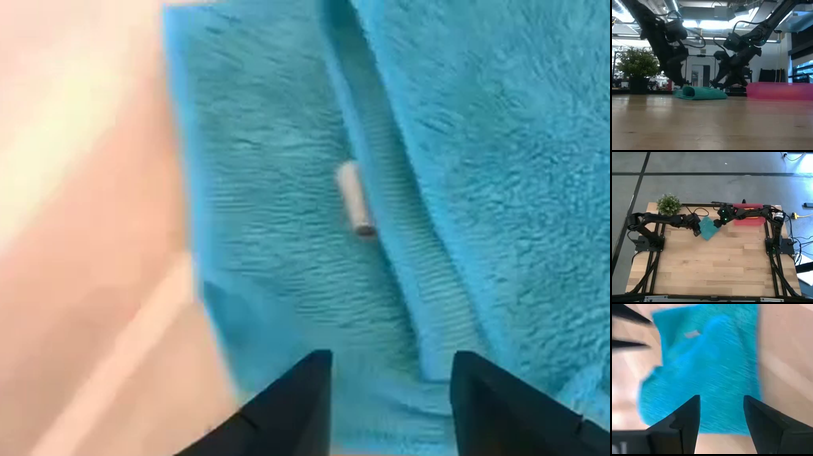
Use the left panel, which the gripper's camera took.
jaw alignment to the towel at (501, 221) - Right 3.2 centimeters; up 2.5 centimeters
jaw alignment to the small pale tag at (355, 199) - Left 0.8 centimeters; up 3.0 centimeters
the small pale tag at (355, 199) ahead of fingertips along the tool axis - 4.6 centimeters
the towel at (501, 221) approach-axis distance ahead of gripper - 4.3 centimeters
